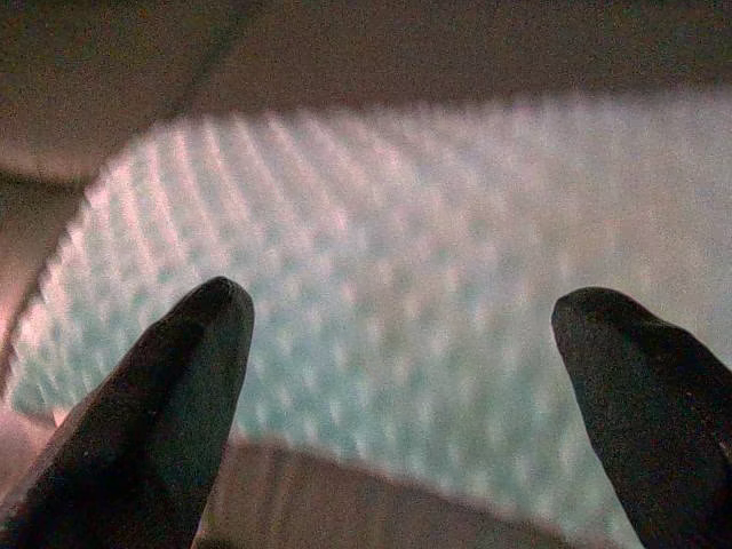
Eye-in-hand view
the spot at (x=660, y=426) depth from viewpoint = 69 millimeters.
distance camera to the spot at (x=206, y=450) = 73 millimeters.
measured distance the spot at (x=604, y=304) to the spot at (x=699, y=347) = 20 millimeters.
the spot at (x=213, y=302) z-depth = 87 millimeters.
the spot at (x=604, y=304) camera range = 92 millimeters.
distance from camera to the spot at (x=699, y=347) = 74 millimeters.
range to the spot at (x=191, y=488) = 68 millimeters.
